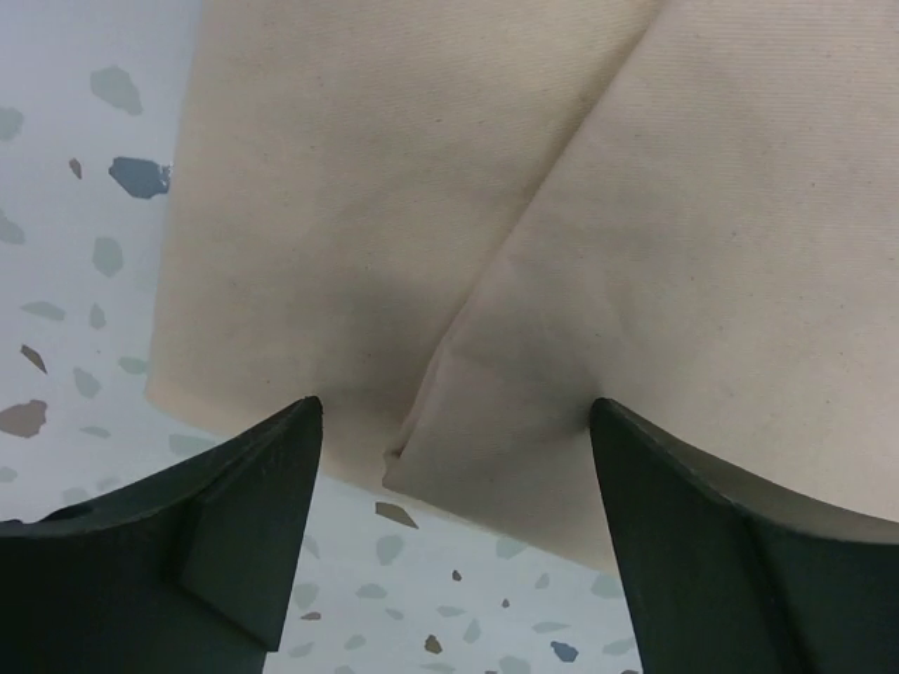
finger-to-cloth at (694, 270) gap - 0.07 meters
